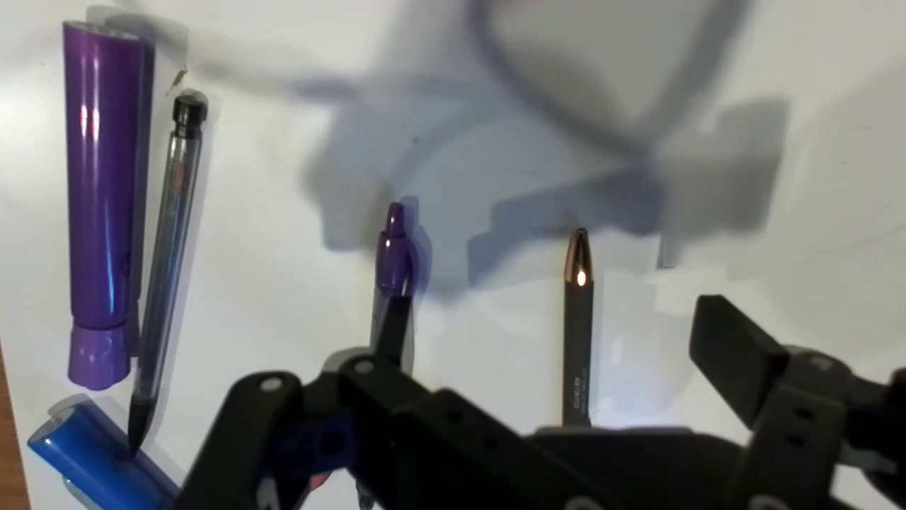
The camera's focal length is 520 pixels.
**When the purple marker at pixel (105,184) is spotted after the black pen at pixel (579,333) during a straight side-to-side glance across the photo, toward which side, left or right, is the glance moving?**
left

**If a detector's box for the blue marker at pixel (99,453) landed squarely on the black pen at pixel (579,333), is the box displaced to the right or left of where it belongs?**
right

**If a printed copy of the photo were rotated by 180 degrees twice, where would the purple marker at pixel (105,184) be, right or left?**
left

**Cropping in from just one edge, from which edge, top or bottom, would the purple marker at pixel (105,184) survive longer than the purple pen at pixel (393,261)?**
bottom

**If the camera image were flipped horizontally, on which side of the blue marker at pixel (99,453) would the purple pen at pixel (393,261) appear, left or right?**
left

